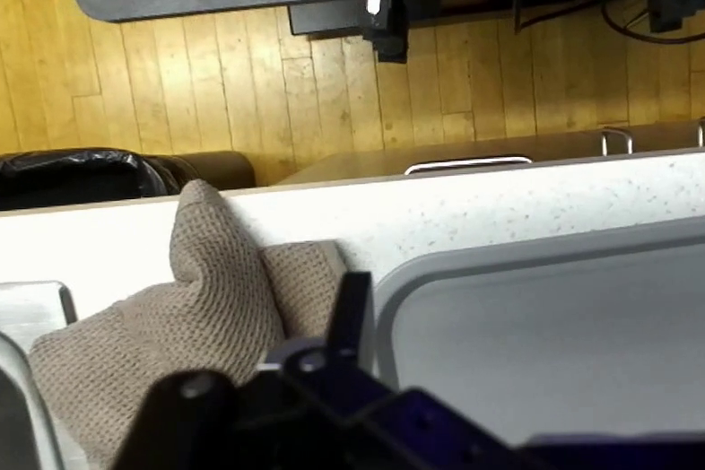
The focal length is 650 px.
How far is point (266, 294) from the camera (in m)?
0.385
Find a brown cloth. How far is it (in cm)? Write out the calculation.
Location: (199, 323)
Opposite edges: (41, 394), (274, 247)
Span in pixels = √((274 − 41)² + (394 − 247)²) = 275 px
True span ≈ 15.4 cm
Distance from the camera = focal length × true span / span in pixels = 650 × 15.4 / 275 = 36.4 cm
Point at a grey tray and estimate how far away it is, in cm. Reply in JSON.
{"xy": [553, 332], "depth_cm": 40.8}
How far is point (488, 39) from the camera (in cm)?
122.7
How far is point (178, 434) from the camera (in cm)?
9.5
